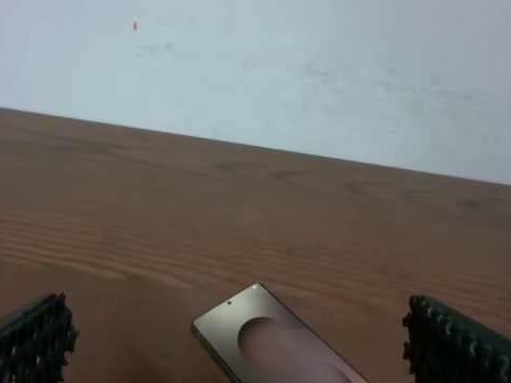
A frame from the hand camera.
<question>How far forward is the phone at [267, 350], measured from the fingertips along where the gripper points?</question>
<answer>roughly 11.3 cm</answer>
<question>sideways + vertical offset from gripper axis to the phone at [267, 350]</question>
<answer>right: 1.8 cm; down: 15.2 cm</answer>
